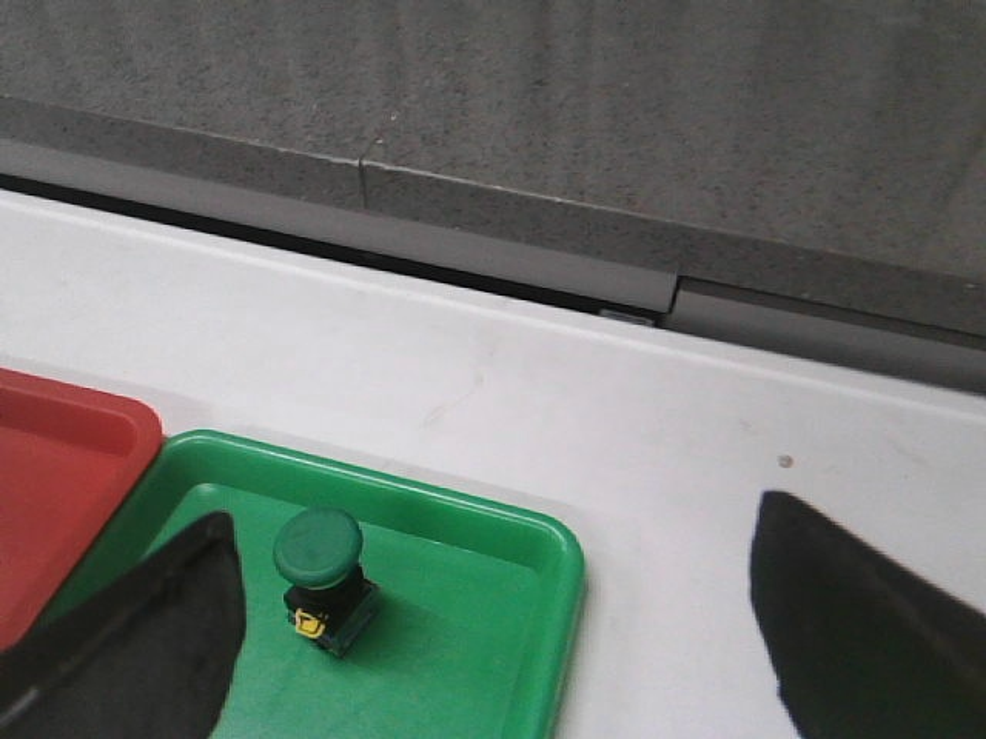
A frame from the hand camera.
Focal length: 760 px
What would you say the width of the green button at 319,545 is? Looks like 3.7 cm.
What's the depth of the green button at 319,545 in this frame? I'd say 33.3 cm.
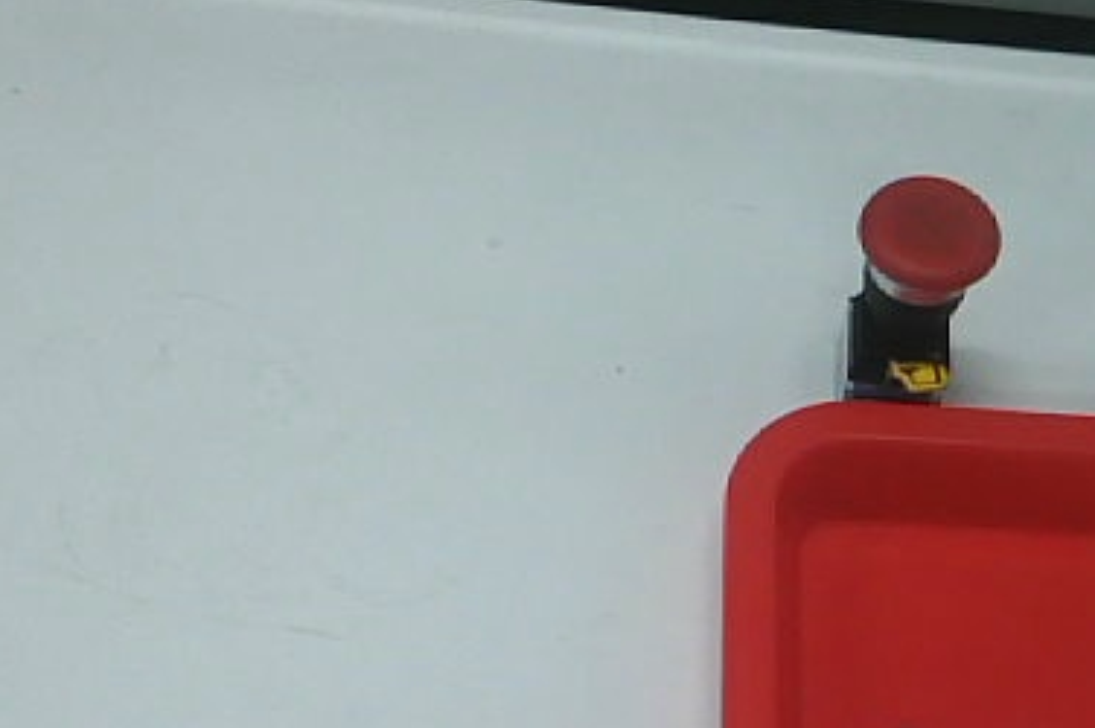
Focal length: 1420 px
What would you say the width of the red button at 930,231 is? Looks like 3.6 cm.
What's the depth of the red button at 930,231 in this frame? I'd say 38.2 cm.
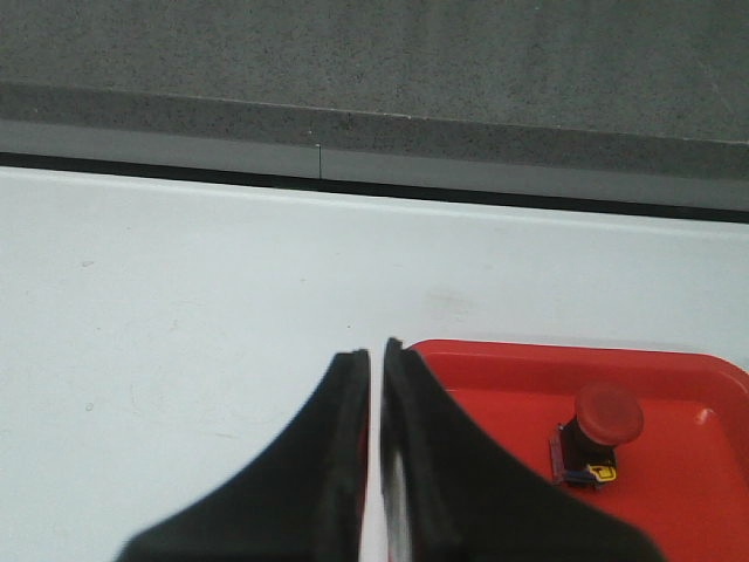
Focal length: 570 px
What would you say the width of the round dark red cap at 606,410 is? Looks like 3.7 cm.
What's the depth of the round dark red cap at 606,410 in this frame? I'd say 33.1 cm.
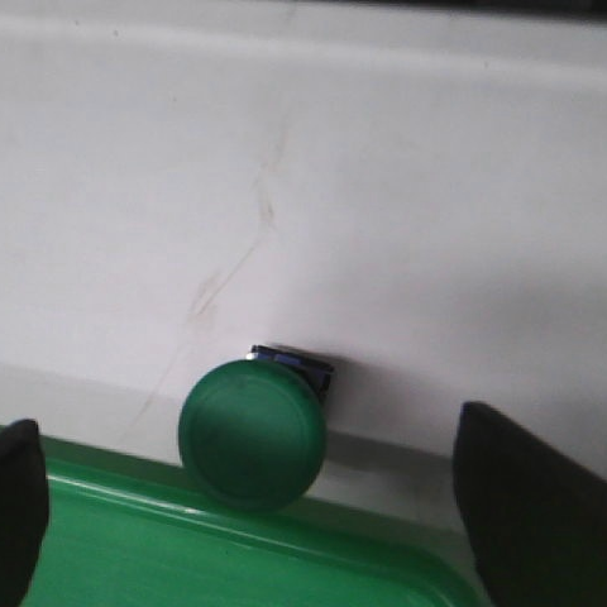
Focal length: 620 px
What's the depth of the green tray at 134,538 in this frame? I'd say 23.8 cm.
